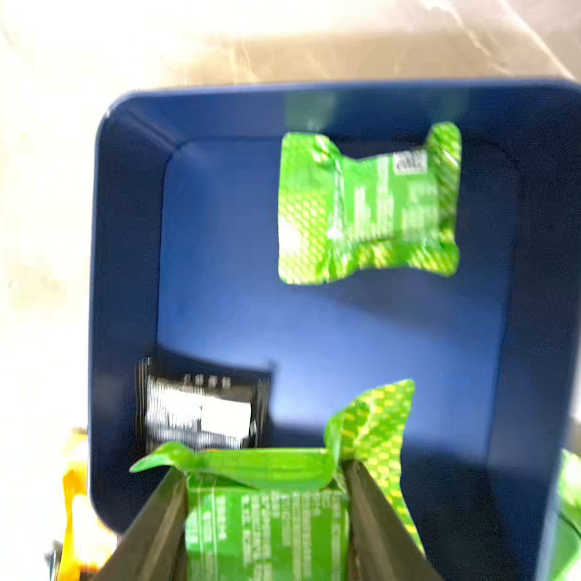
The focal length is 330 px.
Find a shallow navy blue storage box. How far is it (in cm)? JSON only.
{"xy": [480, 333], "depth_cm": 16.2}
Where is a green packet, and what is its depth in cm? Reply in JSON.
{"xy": [363, 212], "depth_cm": 15.8}
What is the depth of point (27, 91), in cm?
21.3
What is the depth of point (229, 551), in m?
0.070
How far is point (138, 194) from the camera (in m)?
0.175
